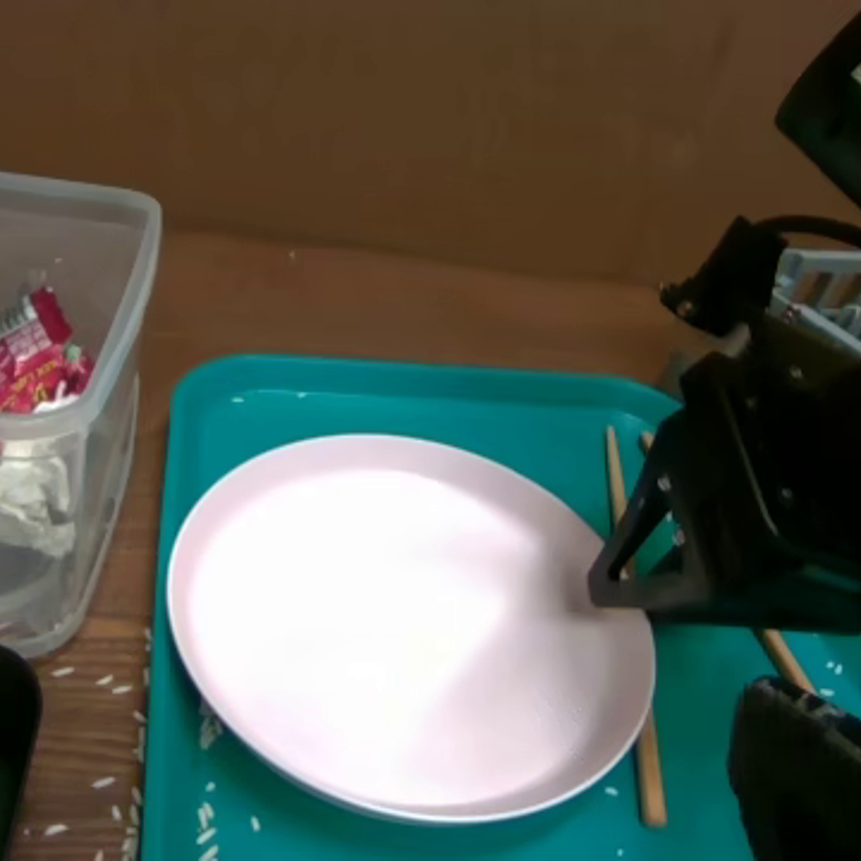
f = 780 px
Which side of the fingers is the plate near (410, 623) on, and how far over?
19 mm to the right.

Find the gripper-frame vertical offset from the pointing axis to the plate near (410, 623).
It's 131 mm down in the gripper's frame.

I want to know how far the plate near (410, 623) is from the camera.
Roughly 309 mm from the viewpoint.

